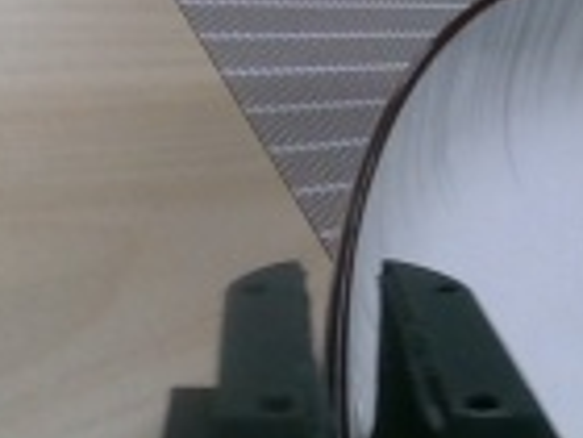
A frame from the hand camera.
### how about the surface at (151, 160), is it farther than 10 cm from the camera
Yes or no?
Yes

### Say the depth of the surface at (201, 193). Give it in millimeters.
201 mm

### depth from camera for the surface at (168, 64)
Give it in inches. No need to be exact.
9 in

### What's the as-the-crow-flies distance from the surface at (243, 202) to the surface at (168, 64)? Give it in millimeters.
43 mm

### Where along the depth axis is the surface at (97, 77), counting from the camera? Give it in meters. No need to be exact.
0.21 m

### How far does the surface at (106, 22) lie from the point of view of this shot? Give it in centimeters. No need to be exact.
22 cm

